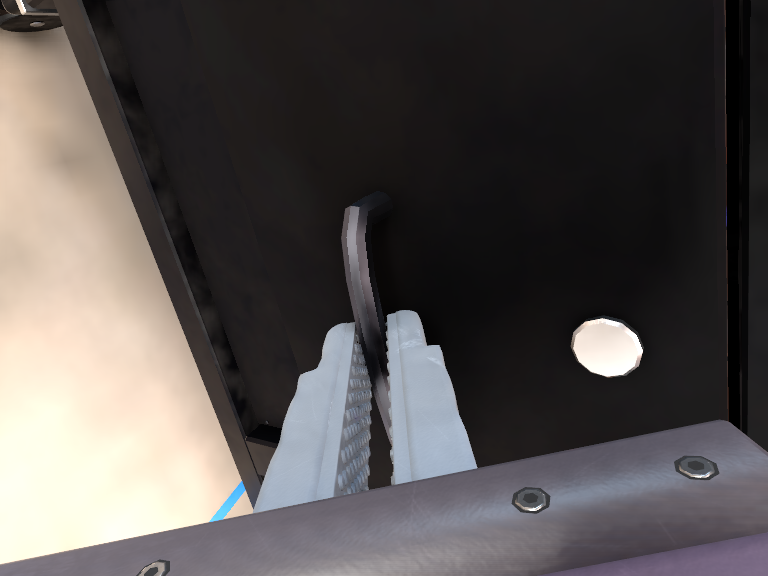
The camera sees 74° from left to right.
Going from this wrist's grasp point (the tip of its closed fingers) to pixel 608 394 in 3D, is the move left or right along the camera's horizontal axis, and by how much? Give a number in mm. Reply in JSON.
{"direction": "right", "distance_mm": 73}

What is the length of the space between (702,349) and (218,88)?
0.615 ft

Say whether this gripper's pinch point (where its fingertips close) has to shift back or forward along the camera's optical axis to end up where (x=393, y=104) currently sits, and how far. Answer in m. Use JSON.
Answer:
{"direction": "back", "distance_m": 0.025}

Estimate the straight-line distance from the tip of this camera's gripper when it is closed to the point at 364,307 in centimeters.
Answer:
2.5

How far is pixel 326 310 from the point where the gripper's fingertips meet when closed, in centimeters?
3.8

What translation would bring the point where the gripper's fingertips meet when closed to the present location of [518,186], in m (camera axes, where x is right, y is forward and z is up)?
(0.041, -0.036, 0.052)

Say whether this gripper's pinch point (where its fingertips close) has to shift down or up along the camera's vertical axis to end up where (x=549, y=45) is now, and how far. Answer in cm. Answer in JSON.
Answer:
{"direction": "up", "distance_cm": 8.4}

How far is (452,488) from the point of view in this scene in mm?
69

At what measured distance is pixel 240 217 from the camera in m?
0.510

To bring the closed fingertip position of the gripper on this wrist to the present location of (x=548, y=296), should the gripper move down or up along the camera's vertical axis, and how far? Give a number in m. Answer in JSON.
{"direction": "up", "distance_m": 0.019}

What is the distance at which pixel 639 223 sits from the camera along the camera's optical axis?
0.135 m

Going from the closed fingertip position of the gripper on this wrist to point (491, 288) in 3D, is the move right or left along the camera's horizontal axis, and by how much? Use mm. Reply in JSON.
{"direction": "right", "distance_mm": 37}

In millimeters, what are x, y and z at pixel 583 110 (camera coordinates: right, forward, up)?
(52, 131, 46)

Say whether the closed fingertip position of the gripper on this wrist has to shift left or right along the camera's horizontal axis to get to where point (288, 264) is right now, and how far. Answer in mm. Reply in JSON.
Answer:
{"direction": "left", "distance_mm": 39}

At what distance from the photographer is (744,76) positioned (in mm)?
259

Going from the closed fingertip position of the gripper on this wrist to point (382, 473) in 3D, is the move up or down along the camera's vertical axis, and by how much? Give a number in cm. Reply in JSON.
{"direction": "down", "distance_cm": 6.5}

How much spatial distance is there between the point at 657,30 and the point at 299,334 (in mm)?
171

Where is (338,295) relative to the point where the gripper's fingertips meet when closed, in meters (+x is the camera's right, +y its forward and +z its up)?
(-0.017, 0.021, 0.019)

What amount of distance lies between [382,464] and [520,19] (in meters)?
0.186

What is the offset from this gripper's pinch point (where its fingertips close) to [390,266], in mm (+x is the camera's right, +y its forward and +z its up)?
(4, 1, 30)
